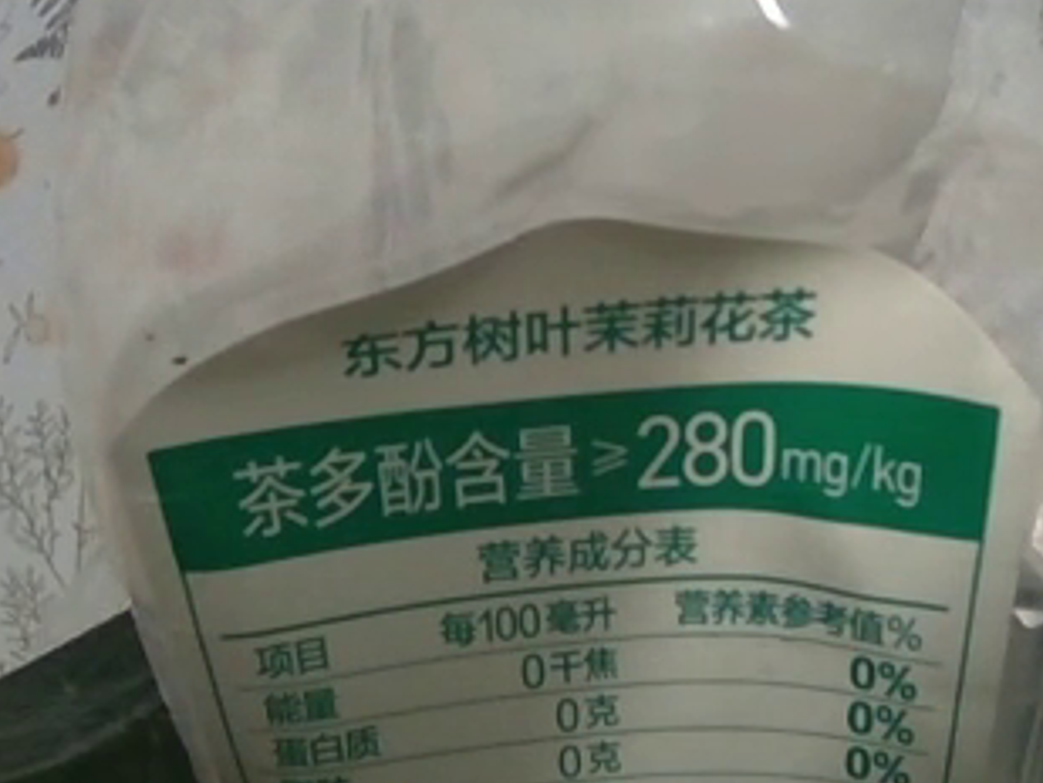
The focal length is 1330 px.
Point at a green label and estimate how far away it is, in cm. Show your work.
Position in the image: (882, 460)
Edge pixels: (161, 492), (994, 455)
Apparent size = √((994 − 161)² + (492 − 455)²) = 834 px
Real size ≈ 4.0 cm
Distance from the camera = focal length × real size ÷ apparent size = 1330 × 4.0 ÷ 834 = 6.4 cm
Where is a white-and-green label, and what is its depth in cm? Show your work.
Position in the image: (599, 548)
Edge pixels: (187, 681), (997, 681)
Apparent size = 997 − 187 = 810 px
Real size ≈ 4.3 cm
Distance from the camera = focal length × real size ÷ apparent size = 1330 × 4.3 ÷ 810 = 7.1 cm
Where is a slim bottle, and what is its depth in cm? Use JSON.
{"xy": [464, 352], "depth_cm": 6.1}
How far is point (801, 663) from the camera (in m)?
0.069
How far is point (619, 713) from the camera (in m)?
0.070
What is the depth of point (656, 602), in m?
0.067
